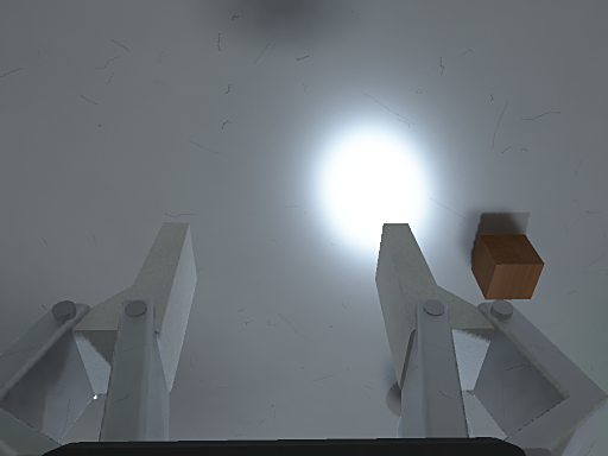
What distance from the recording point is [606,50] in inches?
9.47

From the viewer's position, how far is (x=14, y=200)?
277mm

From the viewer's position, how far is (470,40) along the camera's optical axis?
0.772 feet

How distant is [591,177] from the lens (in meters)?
0.283

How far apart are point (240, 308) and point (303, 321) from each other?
44 millimetres

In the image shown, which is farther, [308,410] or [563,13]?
[308,410]

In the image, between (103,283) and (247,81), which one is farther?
(103,283)

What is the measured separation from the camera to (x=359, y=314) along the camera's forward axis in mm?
340

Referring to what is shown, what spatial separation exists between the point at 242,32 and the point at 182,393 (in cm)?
27.5

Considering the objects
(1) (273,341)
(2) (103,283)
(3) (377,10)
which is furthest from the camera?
(1) (273,341)

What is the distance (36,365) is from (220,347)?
265mm

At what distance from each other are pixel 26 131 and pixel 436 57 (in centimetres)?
20.7

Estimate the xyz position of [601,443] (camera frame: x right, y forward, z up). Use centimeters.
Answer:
(26.9, 45.1, -19.5)

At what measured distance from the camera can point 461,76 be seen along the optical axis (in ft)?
0.805

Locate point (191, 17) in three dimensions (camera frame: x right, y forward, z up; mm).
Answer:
(-50, 224, 95)

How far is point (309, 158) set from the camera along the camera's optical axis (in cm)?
26.9

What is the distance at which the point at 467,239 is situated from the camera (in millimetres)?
306

